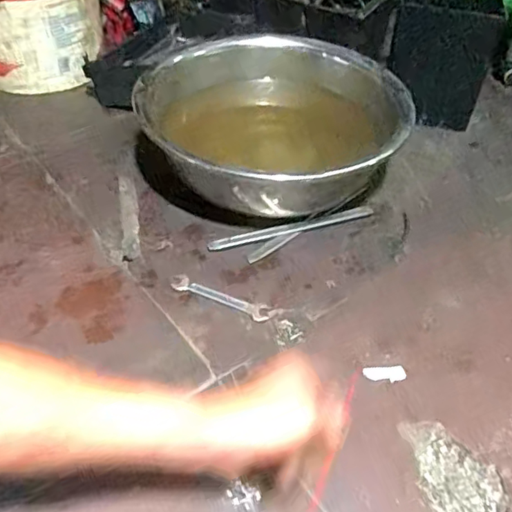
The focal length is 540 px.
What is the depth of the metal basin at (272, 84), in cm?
91.4
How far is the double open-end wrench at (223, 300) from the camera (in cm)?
73.5
